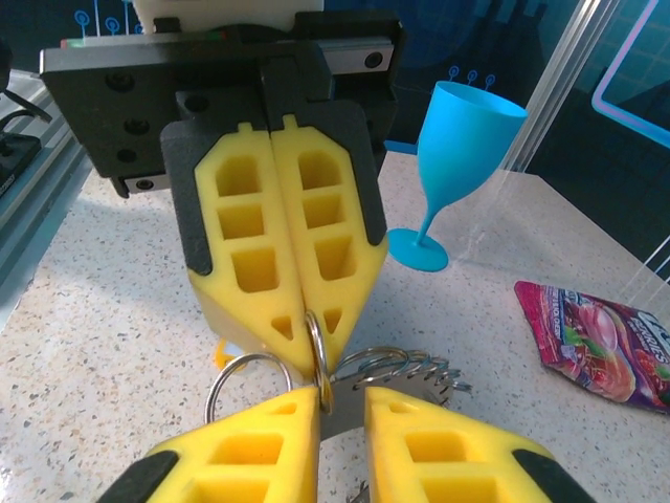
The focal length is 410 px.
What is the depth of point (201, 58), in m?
0.107
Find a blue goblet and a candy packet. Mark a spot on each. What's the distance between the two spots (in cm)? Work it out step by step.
Blue goblet: at (471, 128), depth ≈ 32.9 cm
Candy packet: at (605, 345), depth ≈ 35.0 cm
Difference in the image plane ≈ 21.8 cm
Depth difference = 35.0 - 32.9 = 2.1 cm
Total distance = sqrt(difference in the image plane^2 + depth difference^2) = sqrt(21.8^2 + 2.1^2) = 21.9 cm
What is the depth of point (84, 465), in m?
0.204
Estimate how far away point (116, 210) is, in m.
0.374
